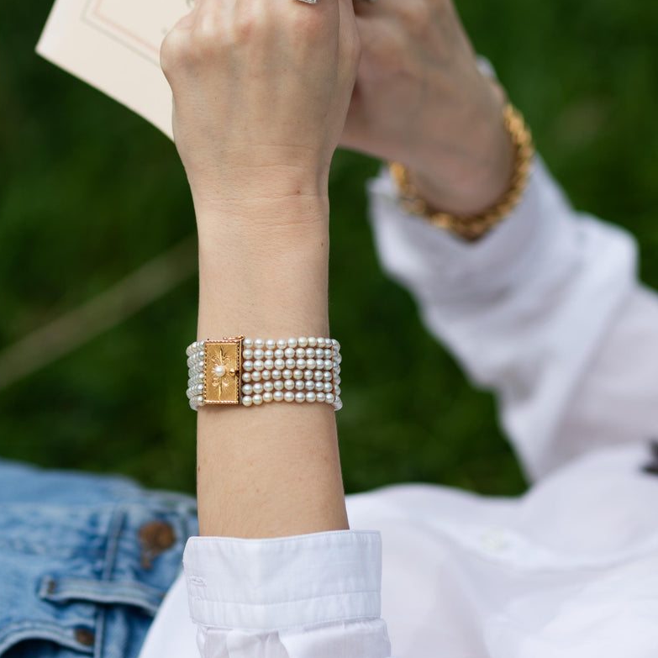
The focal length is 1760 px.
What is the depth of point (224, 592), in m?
0.637
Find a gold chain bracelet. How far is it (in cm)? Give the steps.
Pixel: (493, 211)
Endpoints: (411, 215), (534, 151)
Apparent span = sqrt((534 - 411)^2 + (215 - 151)^2) = 139 px
Actual span: about 7.0 cm
Depth = focal length * actual span / apparent span = 1760 * 7.0 / 139 = 88.6 cm
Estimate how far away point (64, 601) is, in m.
0.757
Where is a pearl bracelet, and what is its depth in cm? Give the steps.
Pixel: (264, 371)
Endpoints: (189, 373), (339, 370)
Apparent span = sqrt((339 - 189)^2 + (373 - 370)^2) = 150 px
Actual span: about 5.4 cm
Depth = focal length * actual span / apparent span = 1760 * 5.4 / 150 = 63.4 cm
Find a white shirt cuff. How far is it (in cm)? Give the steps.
Pixel: (284, 580)
Endpoints: (186, 585), (379, 576)
Apparent span = sqrt((379 - 186)^2 + (585 - 576)^2) = 193 px
Actual span: about 6.9 cm
Depth = focal length * actual span / apparent span = 1760 * 6.9 / 193 = 62.9 cm
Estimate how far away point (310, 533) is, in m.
0.632
